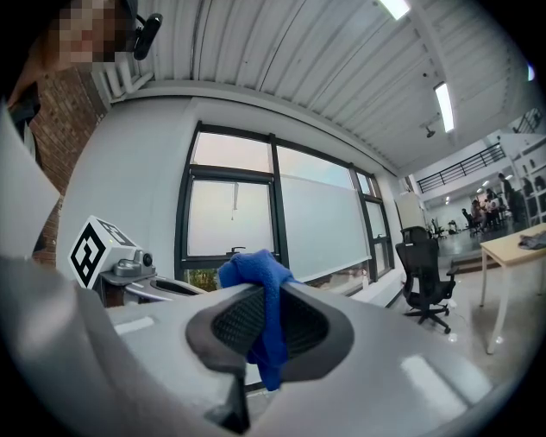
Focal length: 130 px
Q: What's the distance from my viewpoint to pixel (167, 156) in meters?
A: 0.77
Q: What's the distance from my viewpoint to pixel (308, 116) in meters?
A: 1.40
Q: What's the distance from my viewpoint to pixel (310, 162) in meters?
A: 1.86
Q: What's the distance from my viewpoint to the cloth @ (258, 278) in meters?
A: 0.09
